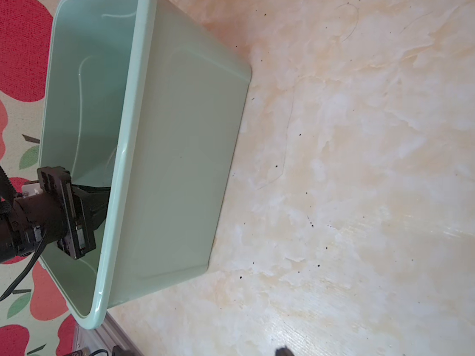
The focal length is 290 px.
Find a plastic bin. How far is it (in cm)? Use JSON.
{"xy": [146, 85], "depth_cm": 26.8}
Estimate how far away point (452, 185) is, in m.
0.25
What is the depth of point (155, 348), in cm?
54.5
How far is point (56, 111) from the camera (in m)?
0.44
